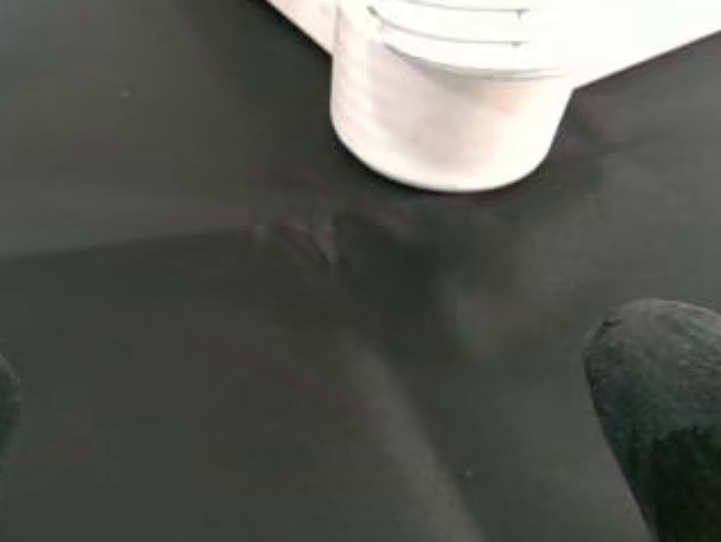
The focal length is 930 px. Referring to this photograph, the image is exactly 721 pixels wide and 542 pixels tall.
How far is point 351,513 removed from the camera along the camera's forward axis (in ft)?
0.50

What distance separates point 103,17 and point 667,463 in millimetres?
205

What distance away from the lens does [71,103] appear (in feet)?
0.72

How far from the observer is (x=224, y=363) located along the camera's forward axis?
0.17 m

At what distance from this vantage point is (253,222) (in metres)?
0.20

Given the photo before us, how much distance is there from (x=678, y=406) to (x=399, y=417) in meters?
0.09

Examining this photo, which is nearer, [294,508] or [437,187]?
[294,508]

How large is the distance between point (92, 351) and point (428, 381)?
0.06 m

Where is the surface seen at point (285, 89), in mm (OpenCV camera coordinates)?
(-19, -45, 232)

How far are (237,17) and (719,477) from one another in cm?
20.3

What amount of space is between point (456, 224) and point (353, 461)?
6.5 cm

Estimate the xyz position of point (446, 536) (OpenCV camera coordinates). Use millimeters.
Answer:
(14, 43, 153)

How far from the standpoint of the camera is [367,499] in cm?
15.5

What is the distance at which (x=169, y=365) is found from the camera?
166 mm

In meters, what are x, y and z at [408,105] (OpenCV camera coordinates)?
(0.009, -0.034, 0.193)

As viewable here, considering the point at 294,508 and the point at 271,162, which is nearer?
the point at 294,508

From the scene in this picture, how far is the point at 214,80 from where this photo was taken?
232 millimetres

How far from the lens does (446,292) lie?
7.49 inches

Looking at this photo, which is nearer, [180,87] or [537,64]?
[537,64]

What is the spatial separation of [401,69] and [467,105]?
15mm

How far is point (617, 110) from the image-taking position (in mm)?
243
